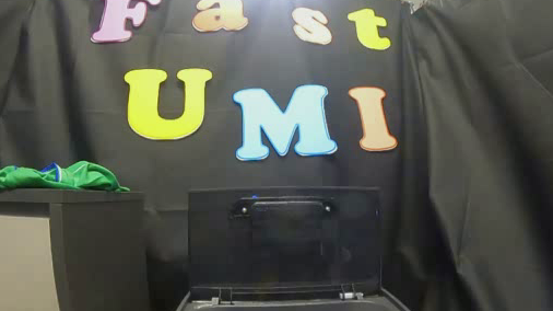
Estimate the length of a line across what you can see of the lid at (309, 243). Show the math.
Real size ≈ 34.9 cm
Edge pixels: (189, 243), (380, 243)
Size in the image = 380 - 189 = 191 px
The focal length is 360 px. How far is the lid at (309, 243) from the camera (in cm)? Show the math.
Depth = focal length · real size / size in the image = 360 · 34.9 / 191 = 65.8 cm
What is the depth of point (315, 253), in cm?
62.7
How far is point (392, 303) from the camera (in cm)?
57.2
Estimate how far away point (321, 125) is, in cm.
125.5
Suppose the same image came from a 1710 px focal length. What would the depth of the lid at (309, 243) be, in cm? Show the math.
Depth = focal length · real size / size in the image = 1710 · 34.9 / 191 = 312.5 cm
